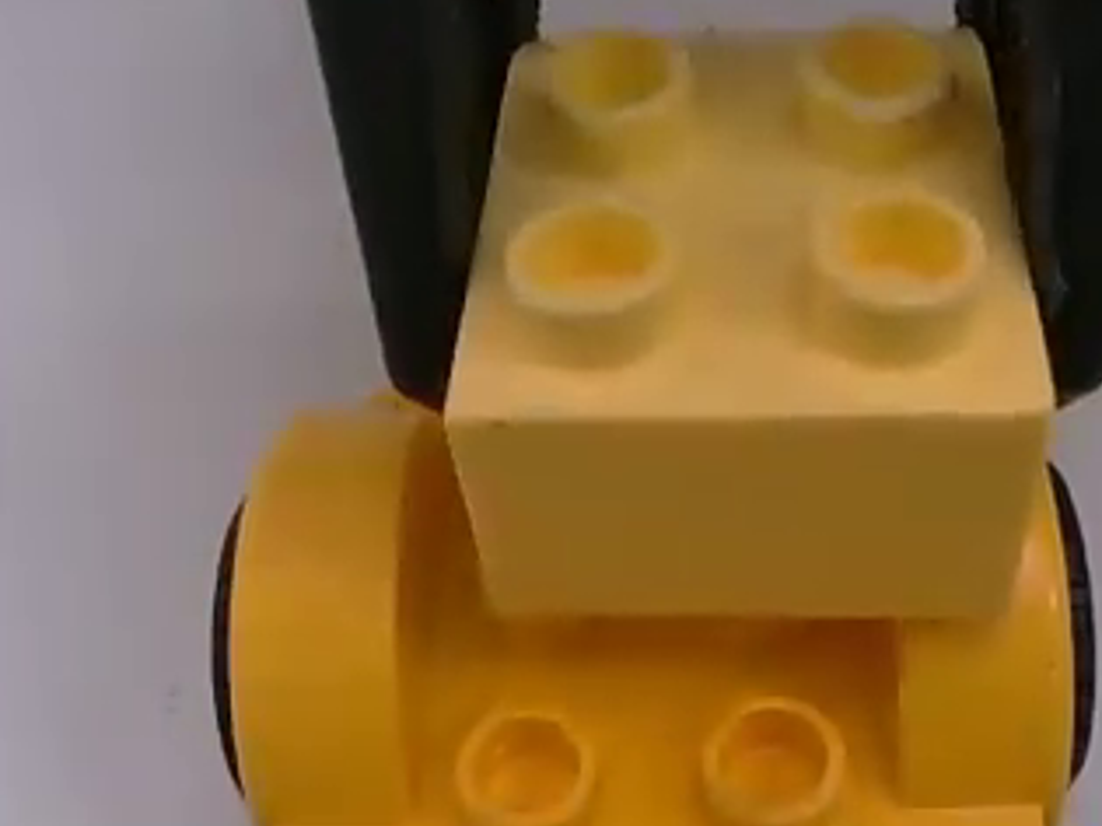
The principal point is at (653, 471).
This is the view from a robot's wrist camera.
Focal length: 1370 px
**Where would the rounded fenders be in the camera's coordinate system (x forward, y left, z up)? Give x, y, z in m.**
0.090, 0.022, -0.011

